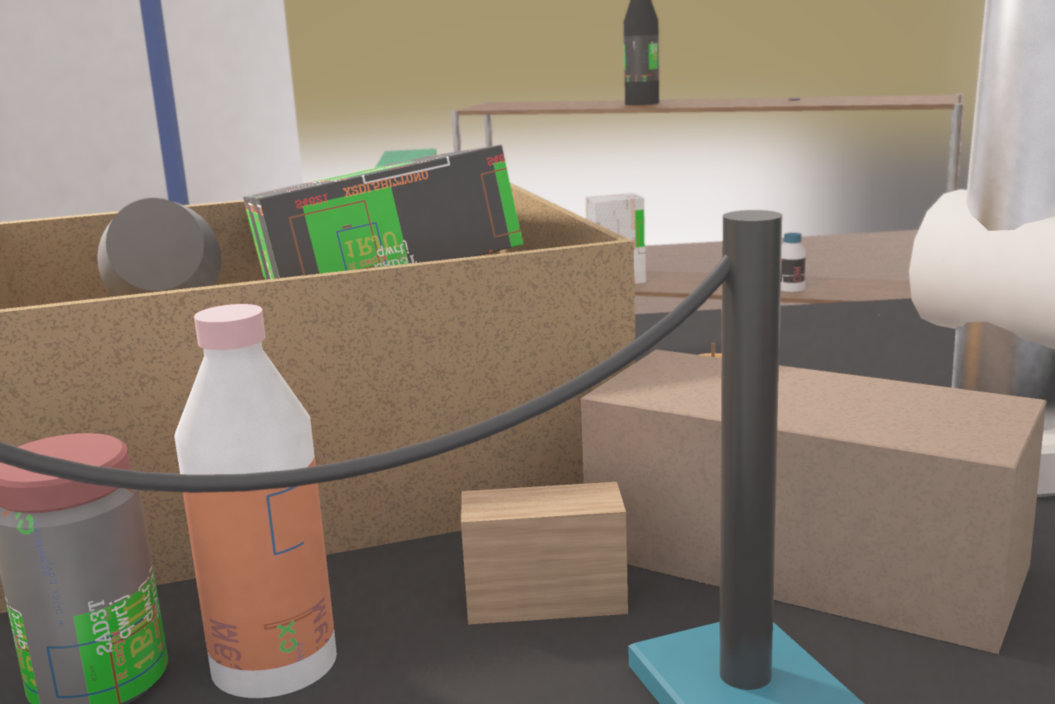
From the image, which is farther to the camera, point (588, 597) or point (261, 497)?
point (588, 597)

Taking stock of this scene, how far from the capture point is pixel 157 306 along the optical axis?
0.60 m

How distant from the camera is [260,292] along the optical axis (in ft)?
2.00

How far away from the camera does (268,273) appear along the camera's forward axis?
0.79 meters

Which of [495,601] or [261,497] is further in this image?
[495,601]

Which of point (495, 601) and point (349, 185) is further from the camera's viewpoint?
point (349, 185)

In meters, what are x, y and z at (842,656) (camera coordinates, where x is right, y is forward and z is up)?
(0.153, 0.539, -0.148)

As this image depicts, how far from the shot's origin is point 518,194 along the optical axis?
868mm

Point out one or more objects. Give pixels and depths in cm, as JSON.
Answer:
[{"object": "box", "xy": [852, 490], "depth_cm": 54.9}, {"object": "block", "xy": [544, 552], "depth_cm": 57.2}]

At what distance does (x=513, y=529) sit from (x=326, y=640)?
0.351 ft

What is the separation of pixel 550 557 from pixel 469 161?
0.831 feet

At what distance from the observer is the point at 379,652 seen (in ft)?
1.84

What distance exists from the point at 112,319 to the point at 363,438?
0.15 meters

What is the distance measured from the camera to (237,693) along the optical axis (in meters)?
0.53

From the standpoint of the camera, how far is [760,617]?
48.1cm

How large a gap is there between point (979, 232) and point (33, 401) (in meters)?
0.56

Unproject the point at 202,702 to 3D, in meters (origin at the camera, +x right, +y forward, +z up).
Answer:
(-0.155, 0.527, -0.167)

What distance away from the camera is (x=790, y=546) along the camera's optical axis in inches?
22.69
